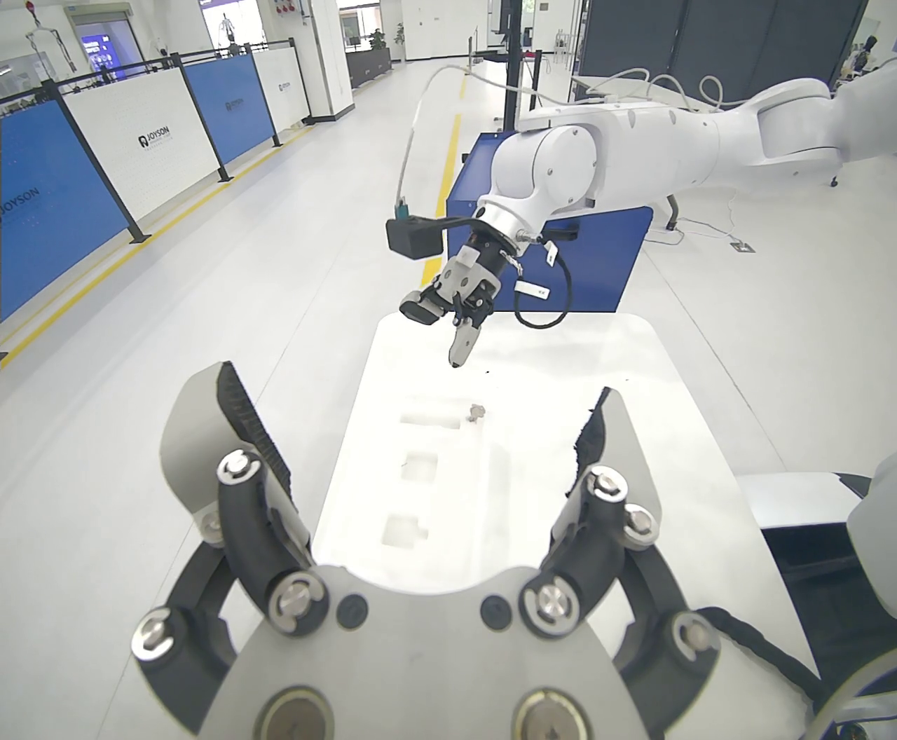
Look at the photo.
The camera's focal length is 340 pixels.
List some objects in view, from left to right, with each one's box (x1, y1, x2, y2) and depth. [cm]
white partition panel: [65, 69, 218, 219]; 273.3 cm
blue partition panel: [185, 55, 275, 163]; 361.1 cm
white partition panel: [254, 48, 310, 131]; 454.9 cm
white pillar: [258, 0, 354, 121]; 445.2 cm
white pillar: [380, 0, 405, 61]; 572.3 cm
blue partition panel: [446, 132, 653, 313]; 71.3 cm
dark gray divider screen: [577, 0, 685, 76]; 286.8 cm

